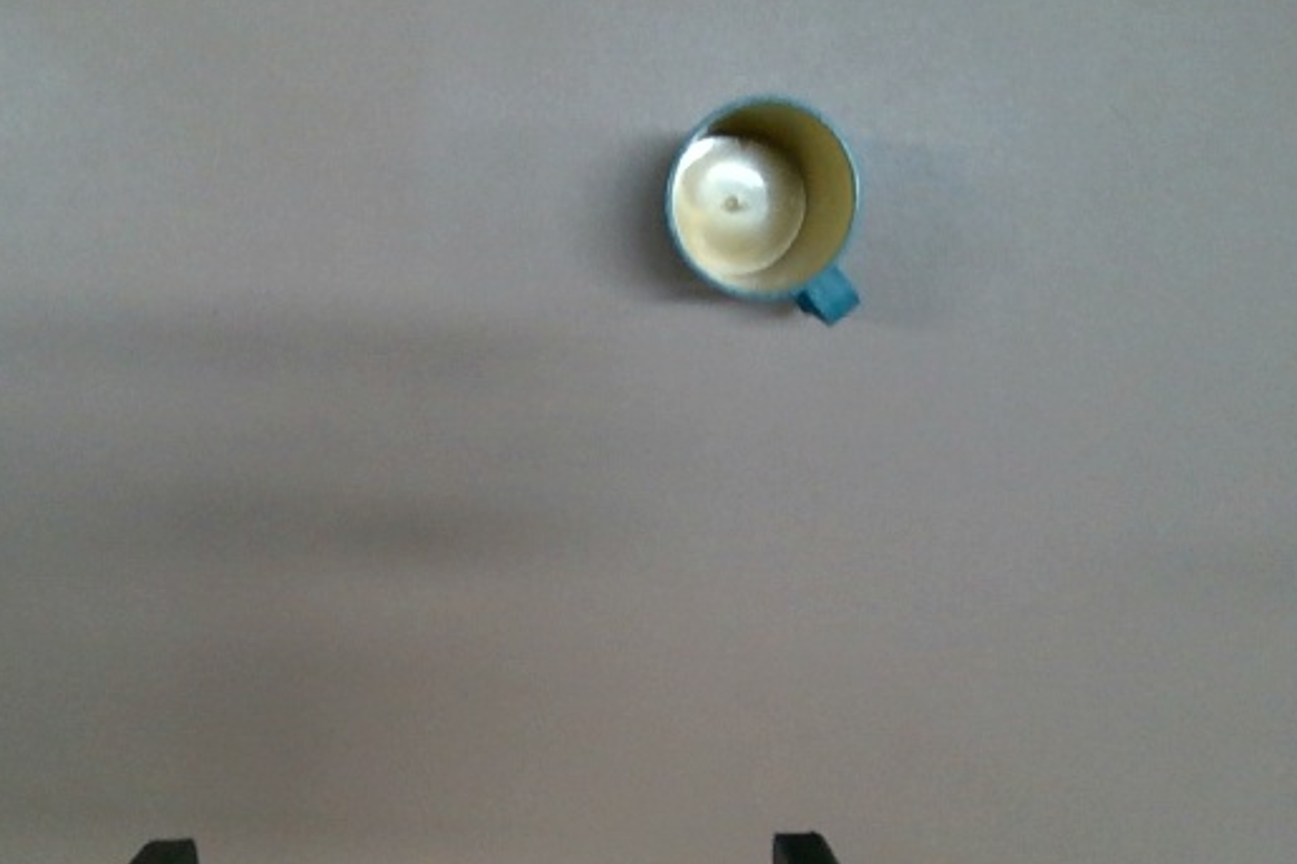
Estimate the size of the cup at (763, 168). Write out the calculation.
Actual size: about 9.5 cm
Opposite edges: (760, 301), (765, 97)
Size in the image = sqrt((765 - 760)^2 + (301 - 97)^2) = 204 px
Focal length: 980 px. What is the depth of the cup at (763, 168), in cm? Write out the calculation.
Distance from the camera = focal length * actual size / size in the image = 980 * 9.5 / 204 = 45.6 cm
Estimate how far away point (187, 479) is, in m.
0.558
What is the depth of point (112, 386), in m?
0.546
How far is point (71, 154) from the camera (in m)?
0.513
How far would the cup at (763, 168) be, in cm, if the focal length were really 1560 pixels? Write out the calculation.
Distance from the camera = focal length * actual size / size in the image = 1560 * 9.5 / 204 = 72.6 cm
